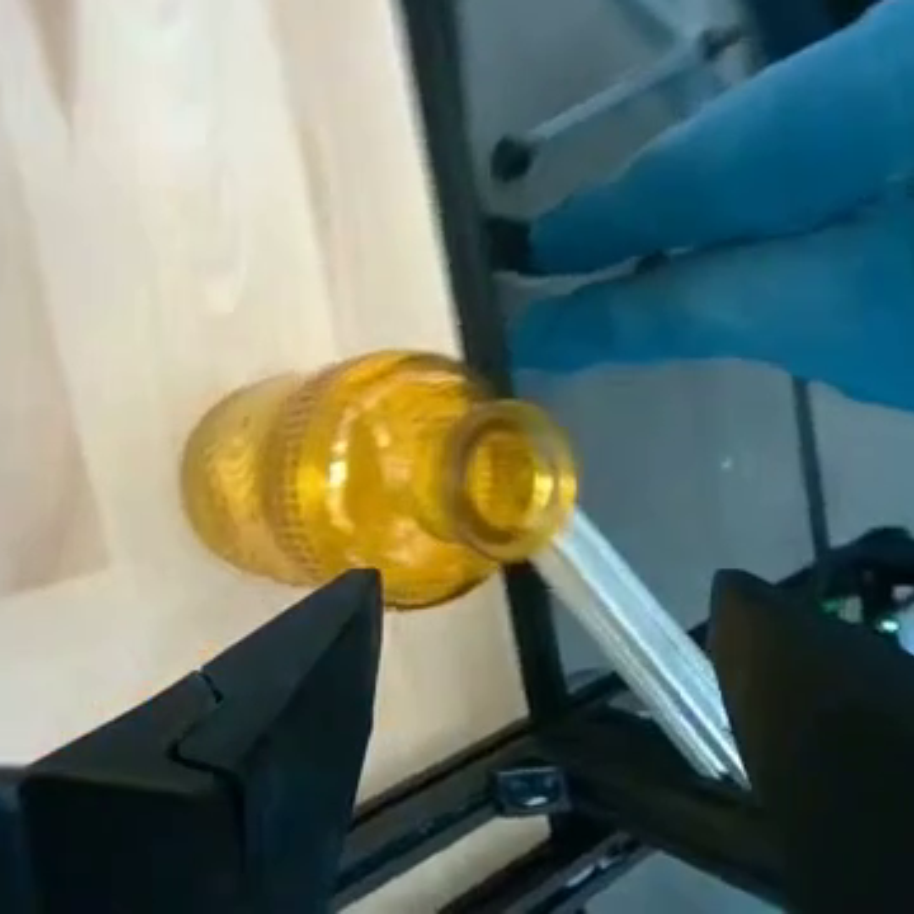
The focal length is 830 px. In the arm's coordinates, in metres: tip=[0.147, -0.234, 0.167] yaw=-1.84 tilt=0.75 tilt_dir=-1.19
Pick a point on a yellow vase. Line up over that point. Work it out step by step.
Yellow vase: at (382, 478)
Going straight down, the gripper lands at: (171, 564)
Gap right in the image ≈ 0.017 m
Gap up in the image ≈ 0.022 m
Image right, in the arm's axes = (cos(yaw), sin(yaw)) = (cos(-1.84), sin(-1.84)) = (-0.266, -0.964)
Image up, in the arm's axes = (-sin(yaw), cos(yaw)) = (0.964, -0.266)
Move = gap right × image right + gap up × image up = 0.017 × (-0.266, -0.964) + 0.022 × (0.964, -0.266) = (0.017, -0.022) m
Target = tip + move = (0.147, -0.234) + (0.017, -0.022) = (0.164, -0.256) m
Distance to move = √(0.017² + (-0.022)²) = 0.028 m
Lined up to begin with (within 0.02 m)? 0.028 ≥ 0.02, so no
